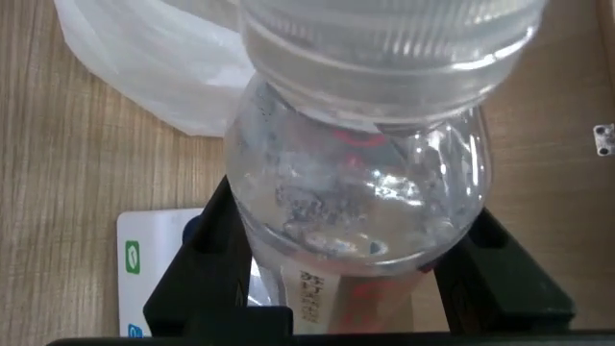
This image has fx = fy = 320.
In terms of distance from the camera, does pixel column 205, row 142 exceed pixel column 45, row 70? yes
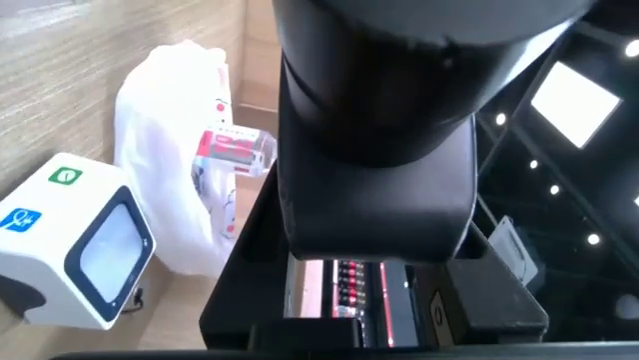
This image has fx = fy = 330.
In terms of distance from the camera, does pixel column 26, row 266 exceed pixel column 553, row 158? no
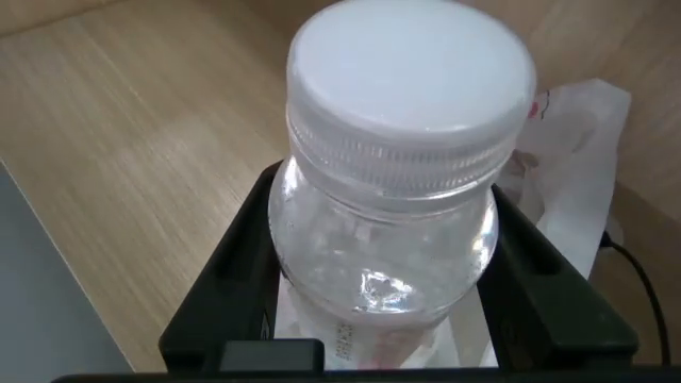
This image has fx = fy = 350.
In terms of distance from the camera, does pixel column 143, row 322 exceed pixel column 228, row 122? no
